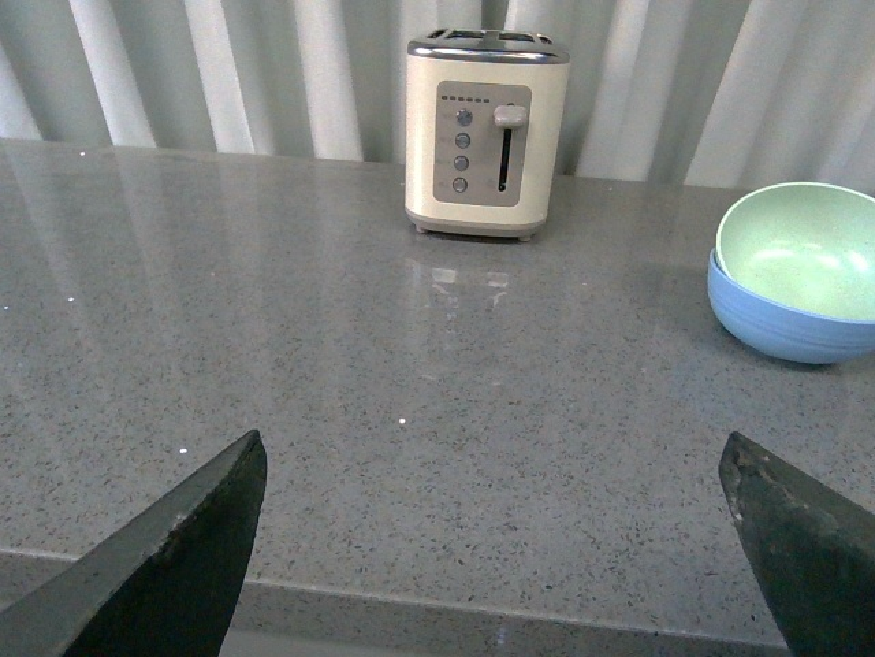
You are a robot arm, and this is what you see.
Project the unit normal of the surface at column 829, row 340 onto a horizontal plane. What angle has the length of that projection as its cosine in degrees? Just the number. 19
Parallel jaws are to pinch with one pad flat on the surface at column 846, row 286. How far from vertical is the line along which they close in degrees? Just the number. 54
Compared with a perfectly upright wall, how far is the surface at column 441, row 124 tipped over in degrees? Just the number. 2
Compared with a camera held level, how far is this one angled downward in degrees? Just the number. 31
